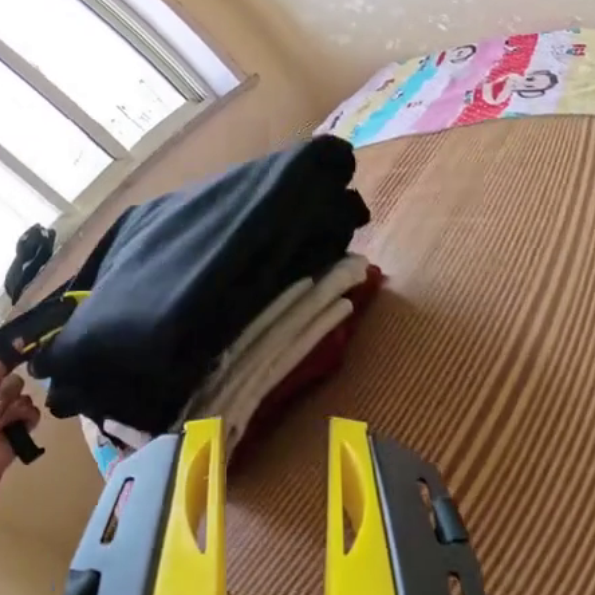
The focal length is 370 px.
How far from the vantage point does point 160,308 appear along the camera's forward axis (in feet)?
0.878

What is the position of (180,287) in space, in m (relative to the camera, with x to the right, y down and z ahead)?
(-0.087, -0.010, 0.277)

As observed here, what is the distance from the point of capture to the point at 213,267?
283mm

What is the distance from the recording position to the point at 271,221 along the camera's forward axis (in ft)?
1.004

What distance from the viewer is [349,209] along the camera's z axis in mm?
353

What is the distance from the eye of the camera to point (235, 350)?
0.293 metres

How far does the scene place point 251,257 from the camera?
11.76 inches

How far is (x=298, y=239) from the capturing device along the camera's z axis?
0.321 metres

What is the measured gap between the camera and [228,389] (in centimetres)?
28.0

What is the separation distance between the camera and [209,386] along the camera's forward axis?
0.922 ft
